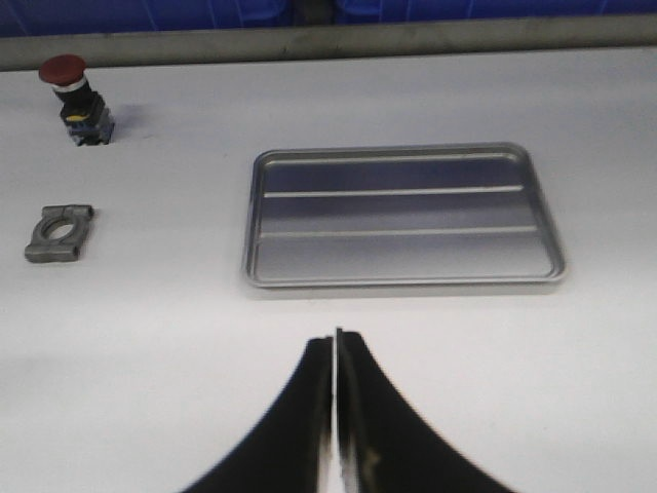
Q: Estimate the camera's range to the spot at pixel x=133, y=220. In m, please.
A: Close to 0.420 metres.
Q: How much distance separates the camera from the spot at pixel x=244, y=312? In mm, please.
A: Somewhere near 360 millimetres.
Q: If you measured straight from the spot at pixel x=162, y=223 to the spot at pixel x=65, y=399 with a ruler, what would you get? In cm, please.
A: roughly 14.9 centimetres
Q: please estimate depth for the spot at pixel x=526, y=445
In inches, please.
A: Around 11.6 inches.
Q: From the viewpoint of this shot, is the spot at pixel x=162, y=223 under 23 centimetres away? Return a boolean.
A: False
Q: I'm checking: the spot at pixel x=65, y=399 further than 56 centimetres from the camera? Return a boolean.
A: False
